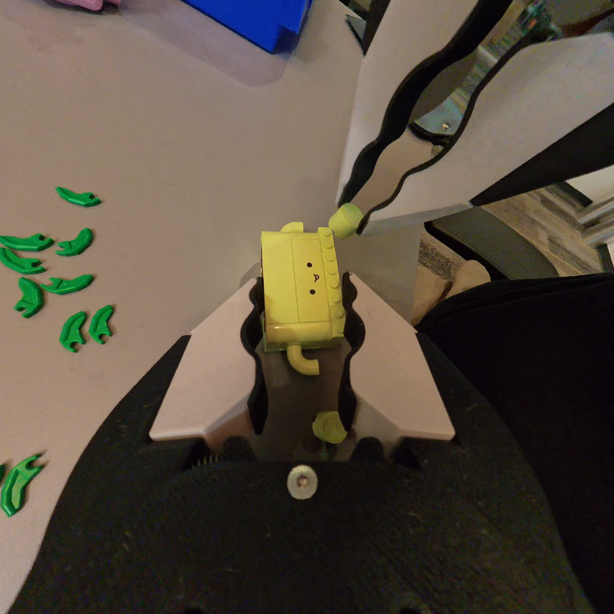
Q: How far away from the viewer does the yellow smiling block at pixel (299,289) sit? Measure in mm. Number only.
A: 132
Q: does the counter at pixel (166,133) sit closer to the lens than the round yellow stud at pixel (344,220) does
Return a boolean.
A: False
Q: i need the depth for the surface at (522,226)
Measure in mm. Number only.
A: 1786
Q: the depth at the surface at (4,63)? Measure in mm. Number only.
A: 153
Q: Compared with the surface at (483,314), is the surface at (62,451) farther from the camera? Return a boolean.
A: False
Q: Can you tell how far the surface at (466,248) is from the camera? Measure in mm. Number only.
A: 309
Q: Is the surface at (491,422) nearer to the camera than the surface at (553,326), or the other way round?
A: surface at (491,422)
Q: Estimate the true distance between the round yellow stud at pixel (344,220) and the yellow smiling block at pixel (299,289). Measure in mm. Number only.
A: 45
